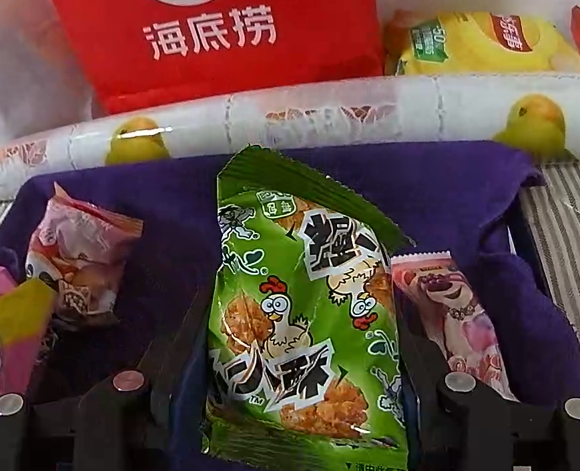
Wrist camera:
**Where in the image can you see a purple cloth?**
454,178

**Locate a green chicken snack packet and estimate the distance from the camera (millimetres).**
300,318, 91mm

